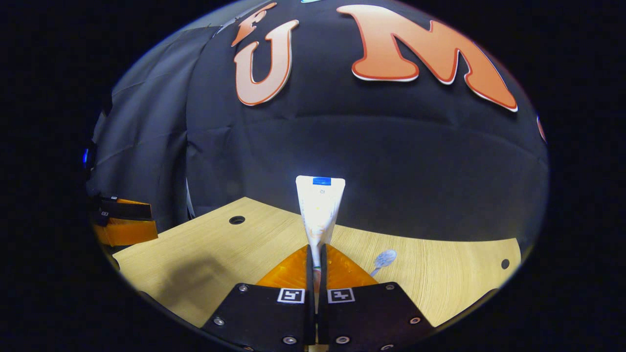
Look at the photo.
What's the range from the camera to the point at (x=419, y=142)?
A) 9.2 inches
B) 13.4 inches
A
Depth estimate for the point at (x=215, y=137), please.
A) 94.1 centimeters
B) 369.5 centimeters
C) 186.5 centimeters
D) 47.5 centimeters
D
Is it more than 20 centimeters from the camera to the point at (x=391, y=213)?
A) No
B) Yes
B
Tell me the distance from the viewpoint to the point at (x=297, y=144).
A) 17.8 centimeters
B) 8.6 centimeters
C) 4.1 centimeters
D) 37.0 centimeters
D
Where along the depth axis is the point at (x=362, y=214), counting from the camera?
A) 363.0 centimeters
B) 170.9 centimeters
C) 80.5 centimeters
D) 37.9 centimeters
D
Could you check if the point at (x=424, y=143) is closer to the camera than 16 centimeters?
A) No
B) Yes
A
